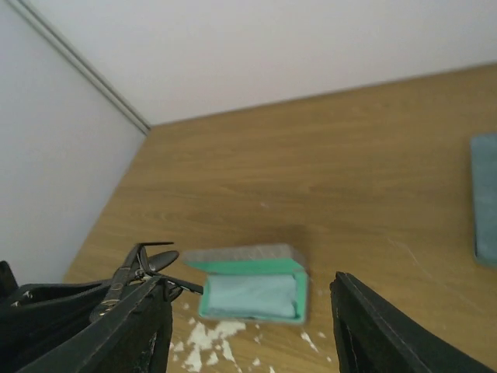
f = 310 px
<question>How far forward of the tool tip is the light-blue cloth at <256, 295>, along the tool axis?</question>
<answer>239 millimeters</answer>
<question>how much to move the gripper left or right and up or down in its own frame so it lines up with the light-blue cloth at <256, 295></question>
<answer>9 millimeters to the right, 247 millimeters down</answer>
